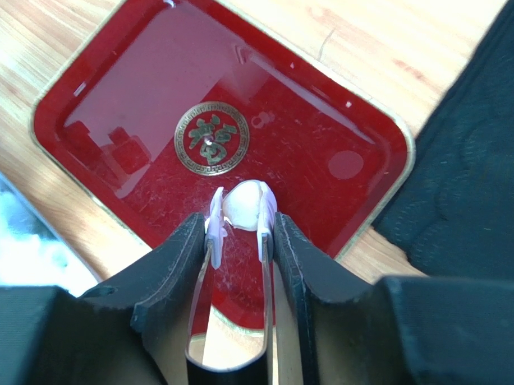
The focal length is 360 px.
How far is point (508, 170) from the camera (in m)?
0.223
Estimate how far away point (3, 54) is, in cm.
30.5
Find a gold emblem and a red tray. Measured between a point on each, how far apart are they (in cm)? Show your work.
Gold emblem: at (212, 128), depth ~ 26.3 cm
Red tray: at (187, 109), depth ~ 26.9 cm
Gap across the image ~ 2.4 cm
Depth gap = 26.9 - 26.3 = 0.6 cm
Straight-line distance = sqrt(gap across the image**2 + depth gap**2) = sqrt(2.4**2 + 0.6**2) = 2.5 cm
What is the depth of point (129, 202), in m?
0.263
